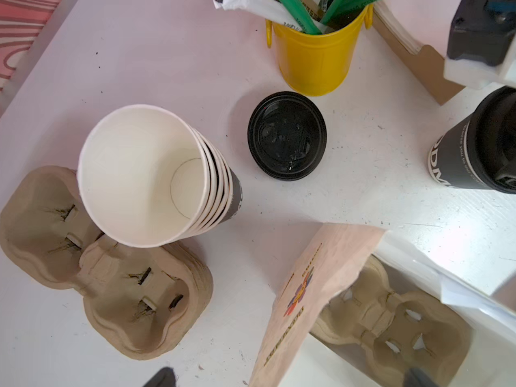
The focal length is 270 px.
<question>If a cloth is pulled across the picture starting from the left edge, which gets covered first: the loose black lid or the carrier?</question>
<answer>the loose black lid</answer>
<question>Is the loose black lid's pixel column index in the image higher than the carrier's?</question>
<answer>no</answer>
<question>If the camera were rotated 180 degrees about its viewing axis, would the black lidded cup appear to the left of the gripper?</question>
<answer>yes</answer>
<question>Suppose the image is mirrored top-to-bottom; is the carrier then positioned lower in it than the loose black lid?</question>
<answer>no</answer>
